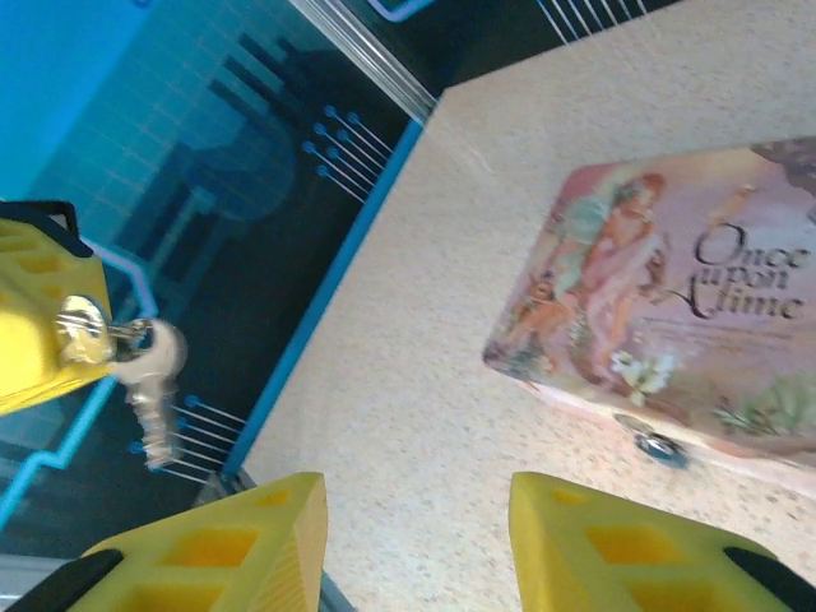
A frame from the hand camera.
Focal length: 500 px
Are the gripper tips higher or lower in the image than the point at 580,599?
higher

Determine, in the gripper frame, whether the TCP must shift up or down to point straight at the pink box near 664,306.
down

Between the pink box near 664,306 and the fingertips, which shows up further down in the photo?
the fingertips

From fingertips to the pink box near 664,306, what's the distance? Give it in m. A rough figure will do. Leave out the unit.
0.25

